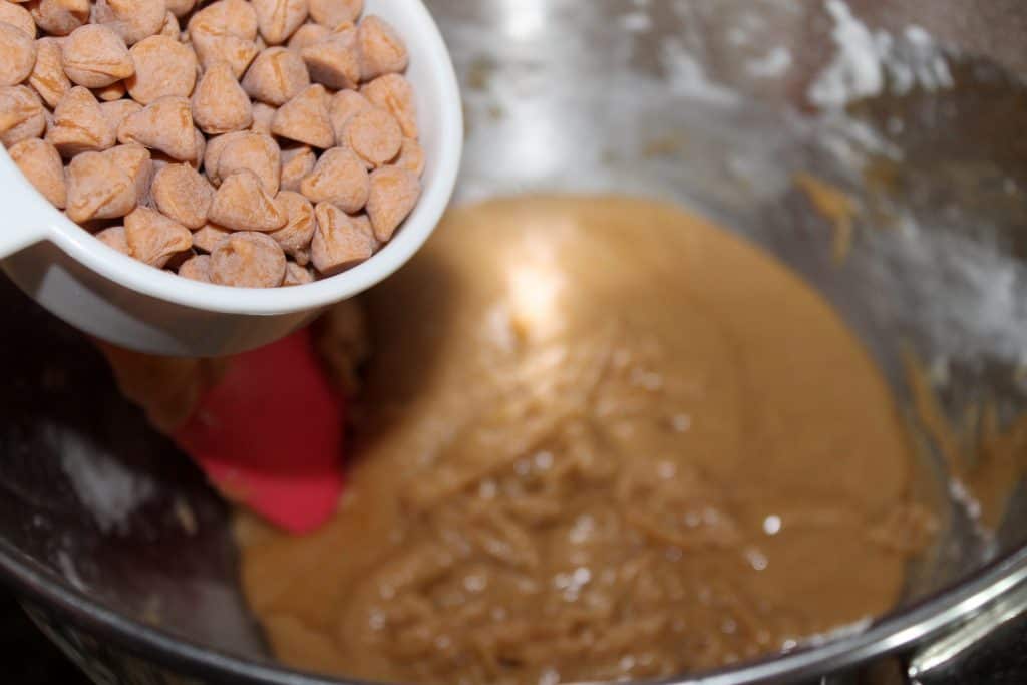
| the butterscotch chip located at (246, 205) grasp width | 1 centimetre. |
